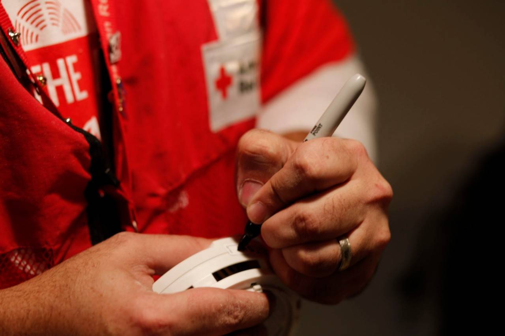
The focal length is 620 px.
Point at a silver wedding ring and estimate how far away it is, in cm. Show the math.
Position in the image: (345, 253)
Opposite edges: (344, 270), (345, 238)
Size in pixels = √((345 − 344)² + (270 − 238)²) = 32 px
Real size ≈ 2.1 cm
Distance from the camera = focal length × real size / size in pixels = 620 × 2.1 / 32 = 40.7 cm
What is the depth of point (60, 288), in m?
0.374
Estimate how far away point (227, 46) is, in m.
0.555
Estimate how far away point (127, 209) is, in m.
0.465
